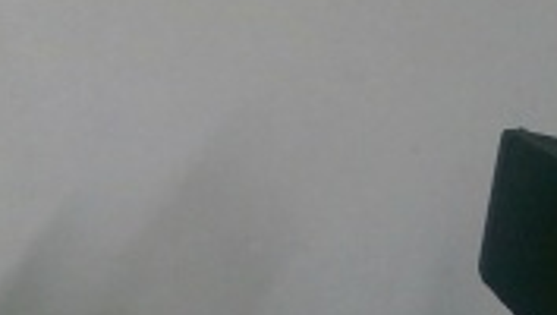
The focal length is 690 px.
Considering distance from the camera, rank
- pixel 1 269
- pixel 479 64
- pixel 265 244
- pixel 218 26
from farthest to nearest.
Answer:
pixel 479 64 → pixel 218 26 → pixel 265 244 → pixel 1 269

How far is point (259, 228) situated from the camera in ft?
0.484

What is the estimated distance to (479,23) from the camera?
0.648 feet

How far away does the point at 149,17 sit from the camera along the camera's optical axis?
0.164m

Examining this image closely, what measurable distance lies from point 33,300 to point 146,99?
52mm

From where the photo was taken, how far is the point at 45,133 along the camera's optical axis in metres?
0.141

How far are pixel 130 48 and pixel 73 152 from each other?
31 millimetres

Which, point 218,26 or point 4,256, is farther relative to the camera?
point 218,26

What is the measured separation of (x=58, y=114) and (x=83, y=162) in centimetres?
1.3

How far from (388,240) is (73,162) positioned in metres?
0.071

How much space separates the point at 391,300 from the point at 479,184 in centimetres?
4.0

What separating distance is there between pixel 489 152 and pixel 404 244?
0.036 meters

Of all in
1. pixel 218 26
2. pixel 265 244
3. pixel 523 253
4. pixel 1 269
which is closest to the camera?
pixel 523 253

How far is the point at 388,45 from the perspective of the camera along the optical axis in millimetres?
184

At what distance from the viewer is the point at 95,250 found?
0.437 ft

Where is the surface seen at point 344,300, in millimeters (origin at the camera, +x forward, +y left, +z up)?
(146, -13, -30)

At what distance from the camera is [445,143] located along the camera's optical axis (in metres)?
0.174

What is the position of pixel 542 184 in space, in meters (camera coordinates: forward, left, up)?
(0.098, -0.034, -0.004)

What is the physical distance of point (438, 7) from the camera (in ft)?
0.641

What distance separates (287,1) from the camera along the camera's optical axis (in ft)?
0.590

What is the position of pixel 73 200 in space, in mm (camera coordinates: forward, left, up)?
(136, 42, -9)

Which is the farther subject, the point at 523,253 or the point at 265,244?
the point at 265,244

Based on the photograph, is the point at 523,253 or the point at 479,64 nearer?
the point at 523,253
